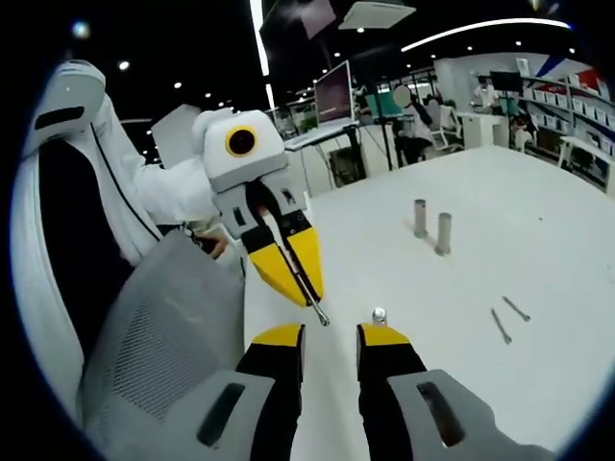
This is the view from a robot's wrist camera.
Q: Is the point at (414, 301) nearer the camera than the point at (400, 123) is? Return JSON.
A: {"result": true}
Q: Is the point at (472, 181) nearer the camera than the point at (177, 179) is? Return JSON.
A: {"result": false}
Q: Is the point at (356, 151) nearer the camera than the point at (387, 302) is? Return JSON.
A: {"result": false}
